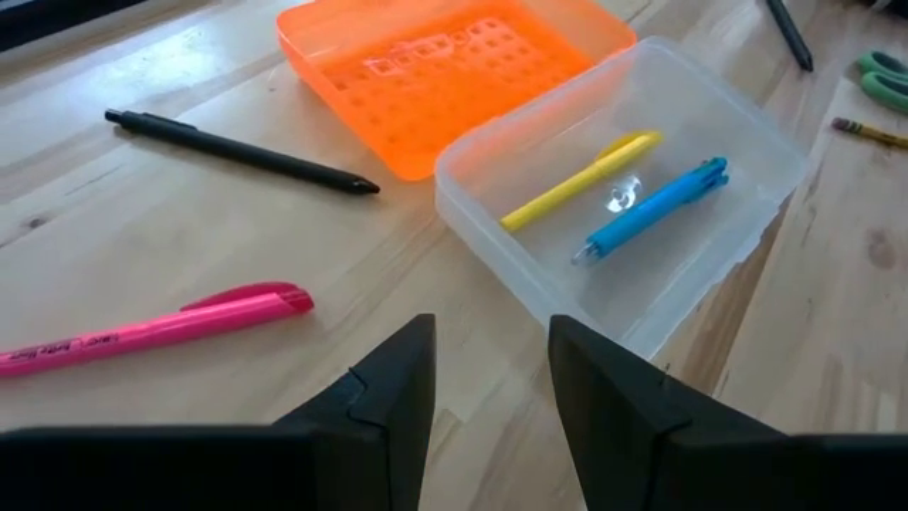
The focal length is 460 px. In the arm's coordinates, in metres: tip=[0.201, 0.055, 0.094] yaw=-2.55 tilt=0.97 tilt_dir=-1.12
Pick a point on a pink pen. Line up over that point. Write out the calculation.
Pink pen: at (257, 304)
Going straight down, the gripper lands at: (433, 441)
Gap right in the picture ≈ -0.079 m
Gap up in the picture ≈ 0.049 m
Picture right, in the arm's axes = (cos(yaw), sin(yaw)) = (cos(-2.55), sin(-2.55)) = (-0.830, -0.558)
Picture up, in the arm's axes = (-sin(yaw), cos(yaw)) = (0.558, -0.830)
Move = gap right × picture right + gap up × picture up = -0.079 × (-0.830, -0.558) + 0.049 × (0.558, -0.830) = (0.093, 0.003) m
Target = tip + move = (0.201, 0.055) + (0.093, 0.003) = (0.294, 0.058) m
Length of the move = √(0.093² + 0.003²) = 0.093 m
Already lined up (within 0.02 m)? 0.093 ≥ 0.02, so no
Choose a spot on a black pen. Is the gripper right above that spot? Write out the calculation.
Black pen: at (162, 128)
Going straight down, the gripper lands at: (433, 441)
Gap right in the picture ≈ -0.149 m
Gap up in the picture ≈ 0.142 m
Picture right, in the arm's axes = (cos(yaw), sin(yaw)) = (cos(-2.55), sin(-2.55)) = (-0.830, -0.558)
Picture up, in the arm's axes = (-sin(yaw), cos(yaw)) = (0.558, -0.830)
Move = gap right × picture right + gap up × picture up = -0.149 × (-0.830, -0.558) + 0.142 × (0.558, -0.830) = (0.203, -0.035) m
Target = tip + move = (0.201, 0.055) + (0.203, -0.035) = (0.404, 0.020) m
Length of the move = √(0.203² + (-0.035)²) = 0.206 m
Lined up (within 0.02 m)? 0.206 ≥ 0.02, so no
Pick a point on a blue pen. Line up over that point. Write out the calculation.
Blue pen: at (704, 178)
Going straight down, the gripper lands at: (433, 441)
Gap right in the picture ≈ 0.163 m
Gap up in the picture ≈ 0.159 m
Picture right, in the arm's axes = (cos(yaw), sin(yaw)) = (cos(-2.55), sin(-2.55)) = (-0.830, -0.558)
Picture up, in the arm's axes = (-sin(yaw), cos(yaw)) = (0.558, -0.830)
Move = gap right × picture right + gap up × picture up = 0.163 × (-0.830, -0.558) + 0.159 × (0.558, -0.830) = (-0.047, -0.223) m
Target = tip + move = (0.201, 0.055) + (-0.047, -0.223) = (0.154, -0.168) m
Length of the move = √((-0.047)² + (-0.223)²) = 0.228 m
Already lined up (within 0.02 m)? 0.228 ≥ 0.02, so no
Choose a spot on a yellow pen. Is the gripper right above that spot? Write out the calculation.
Yellow pen: at (629, 148)
Going straight down, the gripper lands at: (433, 441)
Gap right in the picture ≈ 0.116 m
Gap up in the picture ≈ 0.178 m
Picture right, in the arm's axes = (cos(yaw), sin(yaw)) = (cos(-2.55), sin(-2.55)) = (-0.830, -0.558)
Picture up, in the arm's axes = (-sin(yaw), cos(yaw)) = (0.558, -0.830)
Move = gap right × picture right + gap up × picture up = 0.116 × (-0.830, -0.558) + 0.178 × (0.558, -0.830) = (0.003, -0.212) m
Target = tip + move = (0.201, 0.055) + (0.003, -0.212) = (0.204, -0.157) m
Length of the move = √(0.003² + (-0.212)²) = 0.212 m
Lined up (within 0.02 m)? 0.212 ≥ 0.02, so no
